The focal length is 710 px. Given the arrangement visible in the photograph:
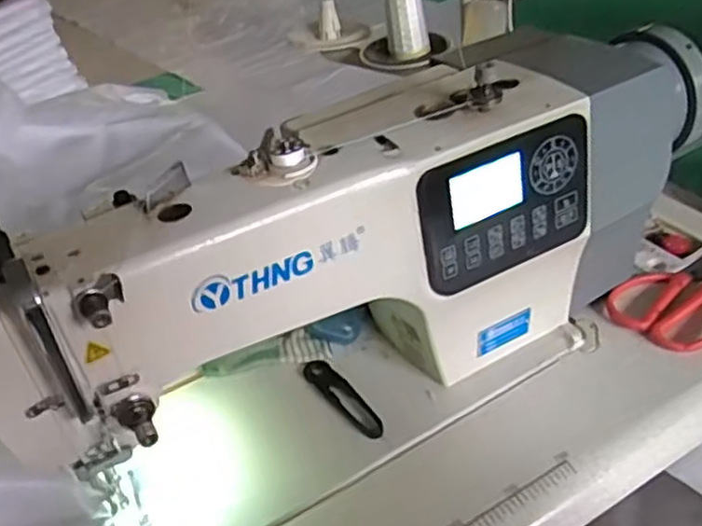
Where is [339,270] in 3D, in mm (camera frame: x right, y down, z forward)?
(-8, 5, 481)

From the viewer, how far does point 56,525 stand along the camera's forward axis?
523mm

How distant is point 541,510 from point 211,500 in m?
0.251

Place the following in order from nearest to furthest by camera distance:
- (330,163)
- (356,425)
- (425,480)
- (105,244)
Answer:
1. (105,244)
2. (330,163)
3. (425,480)
4. (356,425)

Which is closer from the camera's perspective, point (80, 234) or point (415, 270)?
point (80, 234)

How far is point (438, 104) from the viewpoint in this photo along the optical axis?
53.5 cm

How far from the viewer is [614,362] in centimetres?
60.5

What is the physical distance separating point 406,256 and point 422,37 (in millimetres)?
513

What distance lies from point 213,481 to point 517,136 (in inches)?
13.98

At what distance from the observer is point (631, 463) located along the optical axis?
0.543 metres

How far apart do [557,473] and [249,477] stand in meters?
0.239

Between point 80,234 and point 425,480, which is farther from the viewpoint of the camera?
point 425,480

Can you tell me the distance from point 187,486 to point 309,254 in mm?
230

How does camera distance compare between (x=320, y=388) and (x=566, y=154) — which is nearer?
(x=566, y=154)

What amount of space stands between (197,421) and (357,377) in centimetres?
14.3

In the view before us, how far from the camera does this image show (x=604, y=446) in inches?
21.34

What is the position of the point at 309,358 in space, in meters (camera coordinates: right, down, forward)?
(-0.039, 0.088, 0.649)

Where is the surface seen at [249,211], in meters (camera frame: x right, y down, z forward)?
(-0.064, -0.032, 0.443)

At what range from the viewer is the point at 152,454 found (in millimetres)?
579

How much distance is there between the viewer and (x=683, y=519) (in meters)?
0.848

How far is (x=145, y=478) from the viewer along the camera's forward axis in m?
0.563

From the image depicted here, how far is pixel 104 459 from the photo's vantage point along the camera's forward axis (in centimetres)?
47.9

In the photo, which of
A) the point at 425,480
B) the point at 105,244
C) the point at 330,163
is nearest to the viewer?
the point at 105,244
